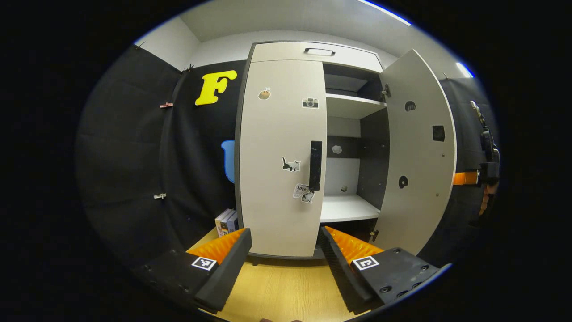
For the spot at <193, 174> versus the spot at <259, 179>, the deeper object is the spot at <193, 174>.
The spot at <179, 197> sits 0.762 m from the camera.
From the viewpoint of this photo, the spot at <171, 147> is 0.719 m away.
